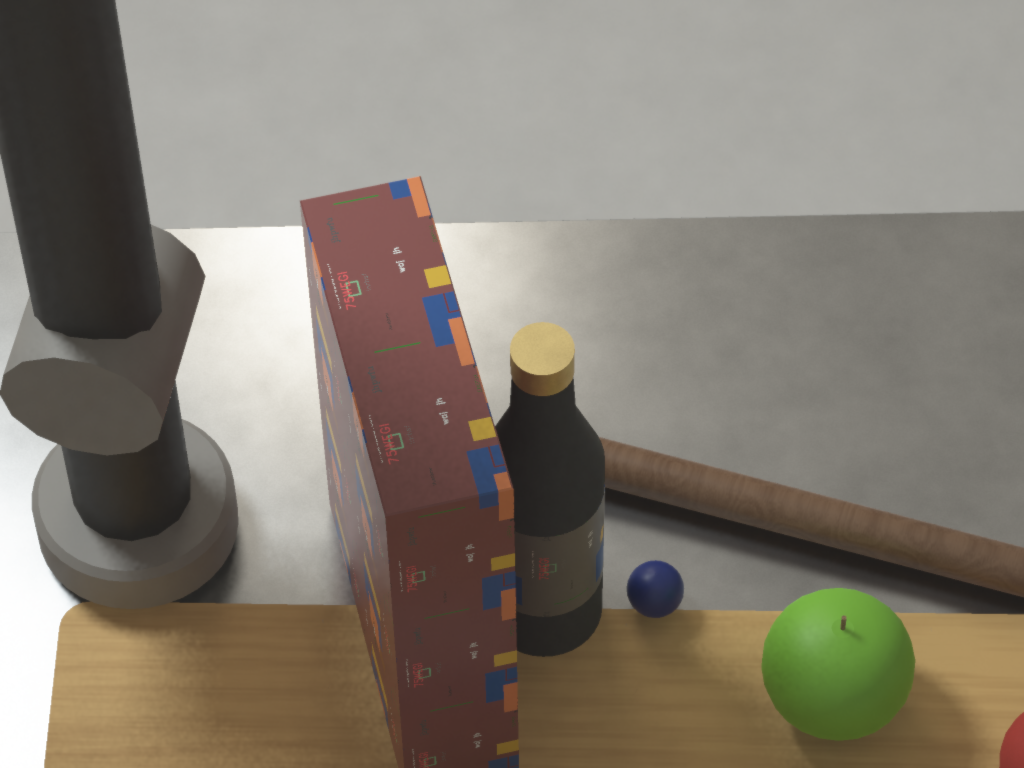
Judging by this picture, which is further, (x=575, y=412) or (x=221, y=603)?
(x=221, y=603)

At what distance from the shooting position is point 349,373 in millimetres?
1601

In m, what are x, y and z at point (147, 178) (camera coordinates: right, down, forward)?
(-0.296, -0.167, 2.894)

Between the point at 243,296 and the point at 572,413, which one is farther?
the point at 243,296

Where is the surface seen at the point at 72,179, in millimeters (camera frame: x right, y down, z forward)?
(-194, -90, 1575)

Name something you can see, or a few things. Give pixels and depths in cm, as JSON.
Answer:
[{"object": "ball", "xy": [655, 589], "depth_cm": 181.0}]

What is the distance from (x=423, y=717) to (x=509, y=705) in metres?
0.043

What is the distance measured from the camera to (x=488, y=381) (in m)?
1.920

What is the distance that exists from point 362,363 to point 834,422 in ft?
1.259

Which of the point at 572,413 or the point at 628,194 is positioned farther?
the point at 628,194

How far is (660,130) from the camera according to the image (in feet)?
9.567

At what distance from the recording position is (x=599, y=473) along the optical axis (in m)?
1.715

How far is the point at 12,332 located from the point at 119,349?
0.915ft

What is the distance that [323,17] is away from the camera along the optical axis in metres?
2.989

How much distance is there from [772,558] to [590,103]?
3.701 ft

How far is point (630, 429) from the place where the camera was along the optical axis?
1901 millimetres

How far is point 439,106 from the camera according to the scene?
9.622 feet

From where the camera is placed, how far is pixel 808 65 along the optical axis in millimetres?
2953
